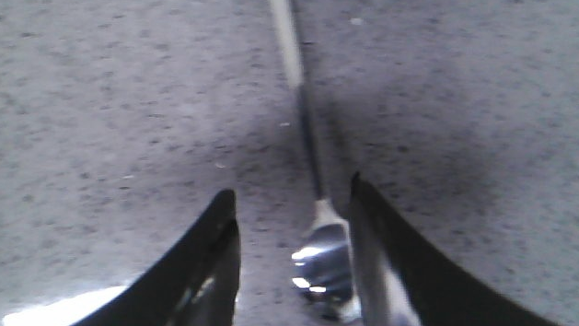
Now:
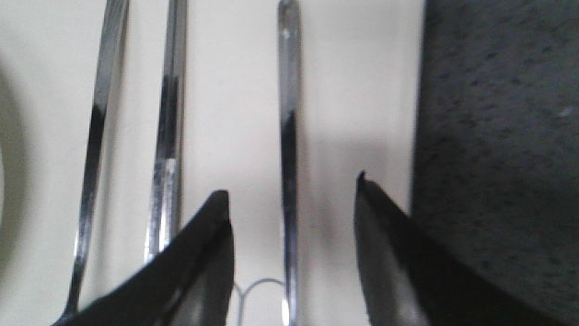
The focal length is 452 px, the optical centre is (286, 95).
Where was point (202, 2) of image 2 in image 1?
out of view
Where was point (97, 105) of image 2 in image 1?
out of view
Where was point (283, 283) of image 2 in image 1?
out of view
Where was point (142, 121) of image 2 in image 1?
out of view
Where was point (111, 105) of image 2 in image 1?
out of view
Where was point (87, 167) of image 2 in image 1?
out of view
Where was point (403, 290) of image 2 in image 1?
on the gripper
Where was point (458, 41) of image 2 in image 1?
out of view
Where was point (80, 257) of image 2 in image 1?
out of view
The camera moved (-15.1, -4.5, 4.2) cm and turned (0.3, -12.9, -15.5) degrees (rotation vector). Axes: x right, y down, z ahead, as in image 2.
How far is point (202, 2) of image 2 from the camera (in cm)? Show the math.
In image 1: out of view, so can't triangulate
Depth ≈ 20.5 cm
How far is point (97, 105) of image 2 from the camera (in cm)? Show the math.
In image 1: out of view, so can't triangulate
Depth ≈ 20.2 cm
